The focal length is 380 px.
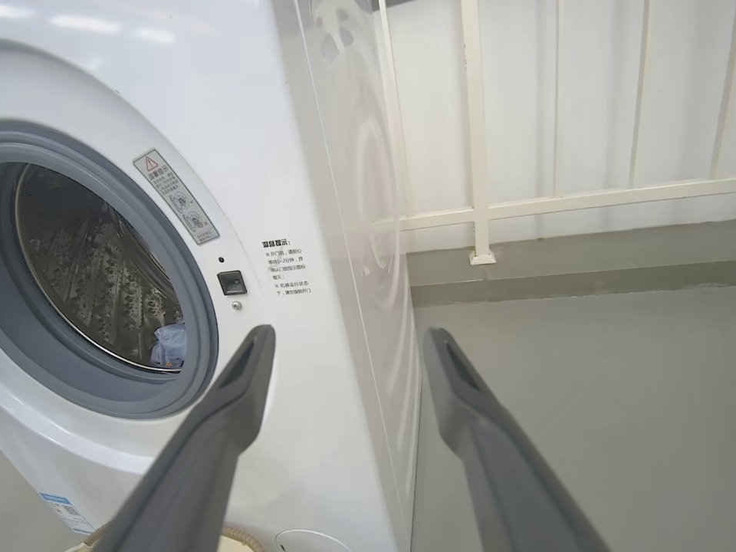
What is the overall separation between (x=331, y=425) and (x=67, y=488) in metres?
0.468

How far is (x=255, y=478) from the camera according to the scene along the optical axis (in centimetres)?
40.1

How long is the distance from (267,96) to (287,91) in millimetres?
13

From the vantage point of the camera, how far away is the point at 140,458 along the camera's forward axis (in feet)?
1.479

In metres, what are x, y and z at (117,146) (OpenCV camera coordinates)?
(-0.195, -0.102, 0.274)

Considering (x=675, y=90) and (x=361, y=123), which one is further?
(x=675, y=90)

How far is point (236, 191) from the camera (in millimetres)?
260

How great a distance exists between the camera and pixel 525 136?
3.181ft

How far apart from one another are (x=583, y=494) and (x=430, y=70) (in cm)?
89.8

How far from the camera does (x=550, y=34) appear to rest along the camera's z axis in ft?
2.837

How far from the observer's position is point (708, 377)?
27.71 inches

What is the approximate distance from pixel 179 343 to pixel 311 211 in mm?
345

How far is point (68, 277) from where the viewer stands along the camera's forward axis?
20.44 inches

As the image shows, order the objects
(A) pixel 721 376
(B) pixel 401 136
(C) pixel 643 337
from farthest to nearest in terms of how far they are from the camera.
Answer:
(B) pixel 401 136 > (C) pixel 643 337 > (A) pixel 721 376

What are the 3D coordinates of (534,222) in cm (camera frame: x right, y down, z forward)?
(48.5, -15.6, 113.5)

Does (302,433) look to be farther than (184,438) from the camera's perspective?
Yes

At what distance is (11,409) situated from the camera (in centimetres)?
44.2

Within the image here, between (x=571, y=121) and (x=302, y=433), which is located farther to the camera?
(x=571, y=121)

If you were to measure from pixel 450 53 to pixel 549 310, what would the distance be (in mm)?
673

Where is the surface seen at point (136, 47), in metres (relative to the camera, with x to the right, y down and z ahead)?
(-0.150, -0.149, 0.228)

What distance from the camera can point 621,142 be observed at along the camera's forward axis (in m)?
0.949

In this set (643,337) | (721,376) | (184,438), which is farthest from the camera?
(643,337)

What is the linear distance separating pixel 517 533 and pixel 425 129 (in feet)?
3.323
